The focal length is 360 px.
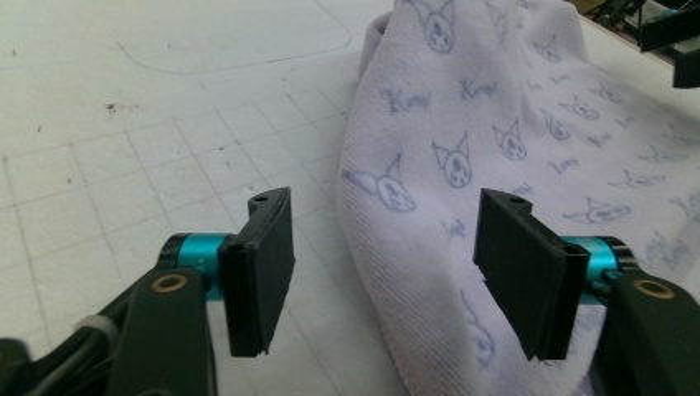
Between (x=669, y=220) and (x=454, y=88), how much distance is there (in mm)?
142

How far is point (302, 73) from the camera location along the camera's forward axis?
20.9 centimetres

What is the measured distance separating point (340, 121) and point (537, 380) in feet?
0.459

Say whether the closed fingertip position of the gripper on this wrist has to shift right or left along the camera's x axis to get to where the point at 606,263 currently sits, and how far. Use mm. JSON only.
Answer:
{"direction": "right", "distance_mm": 43}

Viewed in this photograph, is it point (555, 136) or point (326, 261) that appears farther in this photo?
point (555, 136)

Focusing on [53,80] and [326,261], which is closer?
[326,261]

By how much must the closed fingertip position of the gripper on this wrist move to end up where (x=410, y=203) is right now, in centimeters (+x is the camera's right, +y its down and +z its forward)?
(1.1, -0.6, 0.9)

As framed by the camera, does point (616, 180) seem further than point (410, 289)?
Yes

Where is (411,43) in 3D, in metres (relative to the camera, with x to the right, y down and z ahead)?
(0.025, -0.064, 0.147)

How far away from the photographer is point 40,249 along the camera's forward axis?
11.2 centimetres

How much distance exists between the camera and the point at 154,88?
0.564 ft

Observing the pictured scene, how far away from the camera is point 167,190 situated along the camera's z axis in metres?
0.137

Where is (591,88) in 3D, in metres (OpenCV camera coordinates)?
(0.195, -0.089, 0.287)

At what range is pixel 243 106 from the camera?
0.178 metres

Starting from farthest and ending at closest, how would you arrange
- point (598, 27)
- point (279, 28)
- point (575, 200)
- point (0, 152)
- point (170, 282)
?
point (598, 27) > point (279, 28) > point (575, 200) > point (0, 152) > point (170, 282)

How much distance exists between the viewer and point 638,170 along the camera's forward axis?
8.82 inches

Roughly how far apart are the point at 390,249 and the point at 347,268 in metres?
0.038

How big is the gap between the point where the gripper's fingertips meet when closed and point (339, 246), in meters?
0.031

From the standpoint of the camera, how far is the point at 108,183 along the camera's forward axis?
0.132 meters

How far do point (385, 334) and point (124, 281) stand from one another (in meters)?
0.083

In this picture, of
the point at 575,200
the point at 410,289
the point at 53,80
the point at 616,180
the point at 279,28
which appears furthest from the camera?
the point at 279,28

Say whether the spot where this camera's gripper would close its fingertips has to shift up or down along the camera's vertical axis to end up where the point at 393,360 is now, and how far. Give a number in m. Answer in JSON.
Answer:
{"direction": "down", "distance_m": 0.045}

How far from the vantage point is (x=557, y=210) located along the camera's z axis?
0.180 metres

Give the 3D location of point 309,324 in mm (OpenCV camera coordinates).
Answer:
(-13, 41, 117)

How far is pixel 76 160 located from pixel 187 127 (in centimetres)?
4.3

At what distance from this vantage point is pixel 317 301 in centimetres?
12.2
